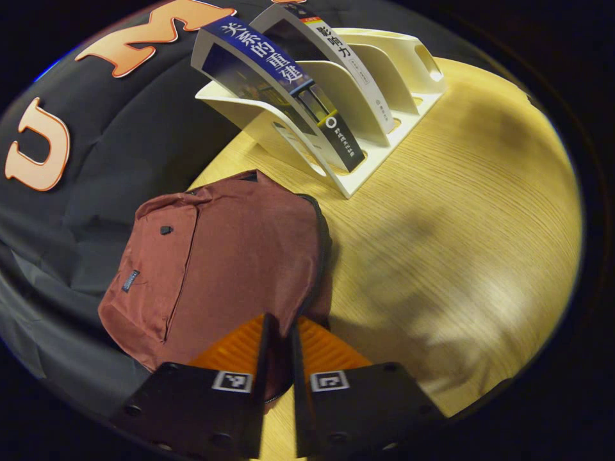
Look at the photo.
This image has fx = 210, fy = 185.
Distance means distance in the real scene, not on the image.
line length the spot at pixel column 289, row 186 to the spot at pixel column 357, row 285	17.7 cm
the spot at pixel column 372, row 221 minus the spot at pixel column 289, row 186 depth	-8.7 cm
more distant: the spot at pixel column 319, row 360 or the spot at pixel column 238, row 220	the spot at pixel column 238, row 220
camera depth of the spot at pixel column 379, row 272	16.1 cm
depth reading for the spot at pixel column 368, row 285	16.1 cm
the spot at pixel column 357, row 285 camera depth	16.6 cm
